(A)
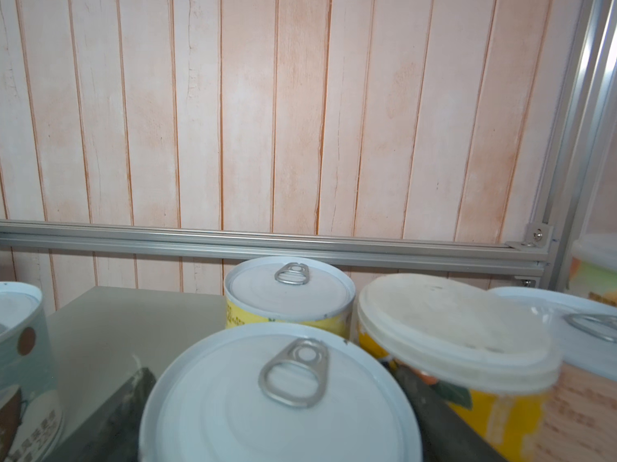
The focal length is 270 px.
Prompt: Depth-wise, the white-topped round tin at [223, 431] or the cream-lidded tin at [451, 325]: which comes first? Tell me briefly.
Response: Closer: the white-topped round tin

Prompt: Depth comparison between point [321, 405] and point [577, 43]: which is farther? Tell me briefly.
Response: Point [577, 43], it's more distant.

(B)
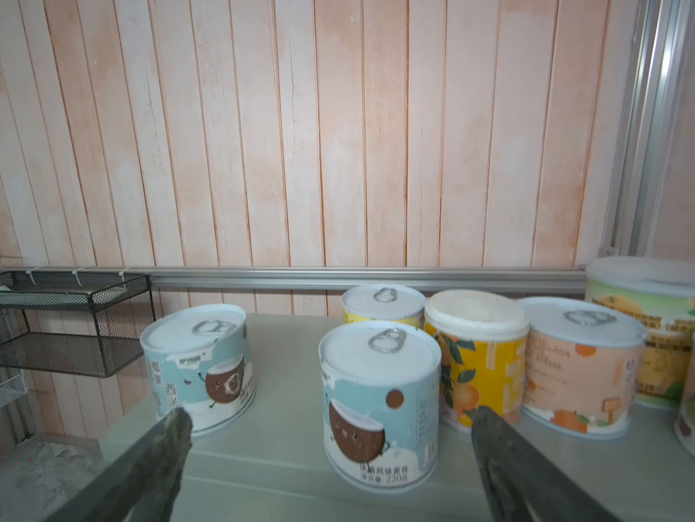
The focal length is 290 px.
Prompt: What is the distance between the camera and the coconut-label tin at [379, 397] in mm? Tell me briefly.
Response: Looks like 154 mm.

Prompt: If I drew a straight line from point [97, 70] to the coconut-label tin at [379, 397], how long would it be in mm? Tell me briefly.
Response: About 695 mm.

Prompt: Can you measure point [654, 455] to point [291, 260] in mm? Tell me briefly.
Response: About 457 mm.

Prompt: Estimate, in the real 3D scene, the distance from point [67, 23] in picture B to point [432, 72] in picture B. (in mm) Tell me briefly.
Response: Approximately 635 mm.

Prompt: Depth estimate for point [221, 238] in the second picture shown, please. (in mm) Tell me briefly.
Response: Estimated at 534 mm.

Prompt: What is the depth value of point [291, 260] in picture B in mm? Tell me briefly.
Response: 526 mm from the camera.

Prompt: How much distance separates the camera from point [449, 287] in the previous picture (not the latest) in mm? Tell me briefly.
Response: Roughly 137 mm from the viewpoint.

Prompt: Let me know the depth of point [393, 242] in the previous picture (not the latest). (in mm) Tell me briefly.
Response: It's about 387 mm away.

